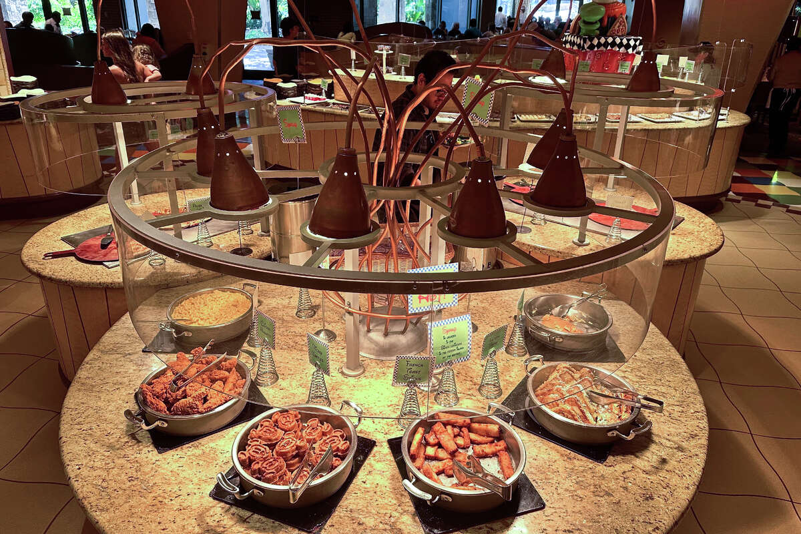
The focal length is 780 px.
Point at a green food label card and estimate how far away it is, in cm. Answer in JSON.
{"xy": [450, 340], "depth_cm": 186.5}
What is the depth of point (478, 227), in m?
1.801
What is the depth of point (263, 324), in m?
2.242
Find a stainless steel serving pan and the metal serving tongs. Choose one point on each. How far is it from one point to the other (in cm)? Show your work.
Stainless steel serving pan: at (316, 485), depth ≈ 211.1 cm
Metal serving tongs: at (626, 402), depth ≈ 244.5 cm
Gap in the image plane ≈ 95.2 cm
Depth gap = 244.5 - 211.1 = 33.4 cm
Total distance = √(gap in the image plane² + depth gap²) = √(95.2² + 33.4²) = 100.9 cm
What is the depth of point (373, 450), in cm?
236.2
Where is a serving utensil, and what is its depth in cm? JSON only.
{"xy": [481, 477], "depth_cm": 210.8}
